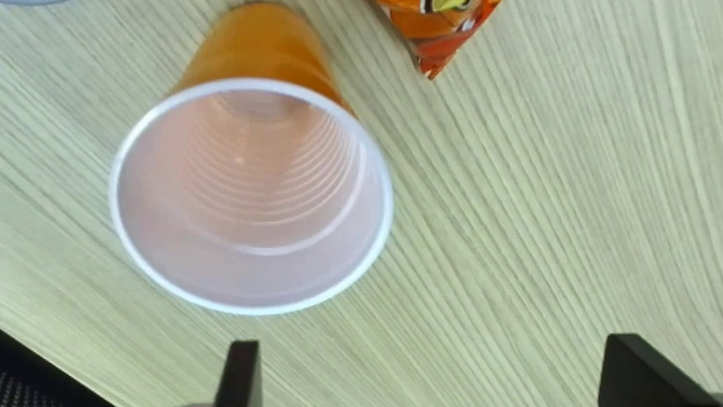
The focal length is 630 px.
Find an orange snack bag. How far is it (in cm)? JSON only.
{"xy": [435, 12], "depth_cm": 22.4}
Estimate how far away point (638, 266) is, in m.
0.387
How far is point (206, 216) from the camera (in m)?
0.254
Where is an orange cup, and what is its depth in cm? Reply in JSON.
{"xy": [250, 182], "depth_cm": 28.7}
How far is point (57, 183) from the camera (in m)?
0.335
